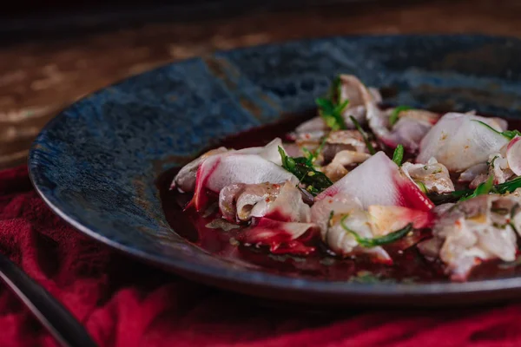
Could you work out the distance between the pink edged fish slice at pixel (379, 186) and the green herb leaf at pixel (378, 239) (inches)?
~1.3 in
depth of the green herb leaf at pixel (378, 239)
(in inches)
~13.9 in
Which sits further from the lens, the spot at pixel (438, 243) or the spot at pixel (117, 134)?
the spot at pixel (117, 134)
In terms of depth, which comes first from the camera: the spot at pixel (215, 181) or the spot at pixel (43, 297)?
the spot at pixel (43, 297)
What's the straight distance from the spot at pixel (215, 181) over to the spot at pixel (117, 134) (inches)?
~2.7 in
